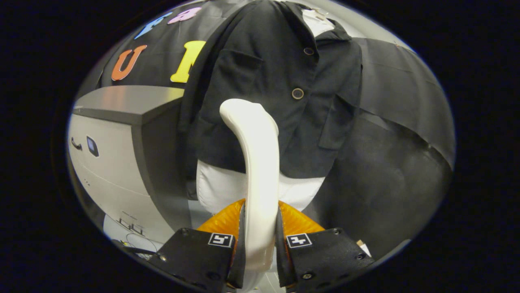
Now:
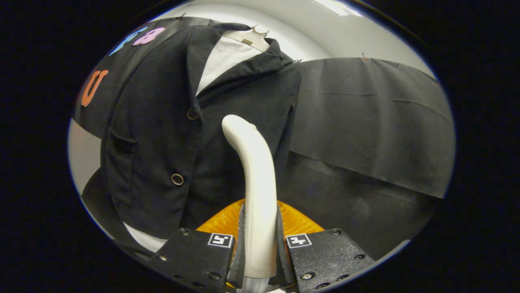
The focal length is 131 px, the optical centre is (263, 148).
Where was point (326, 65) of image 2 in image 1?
[369, 43]
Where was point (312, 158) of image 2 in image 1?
[370, 112]
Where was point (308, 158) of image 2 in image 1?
[367, 112]
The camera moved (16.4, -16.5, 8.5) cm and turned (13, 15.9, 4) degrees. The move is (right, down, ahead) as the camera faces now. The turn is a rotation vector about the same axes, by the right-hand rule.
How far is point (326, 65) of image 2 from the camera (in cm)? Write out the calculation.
Match in image 1: (369, 43)
Lens distortion: too large to triangulate
Depth by eye ≈ 55.4 cm
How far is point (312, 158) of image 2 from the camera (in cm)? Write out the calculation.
Match in image 1: (370, 112)
Lens distortion: too large to triangulate
Depth by eye ≈ 54.2 cm
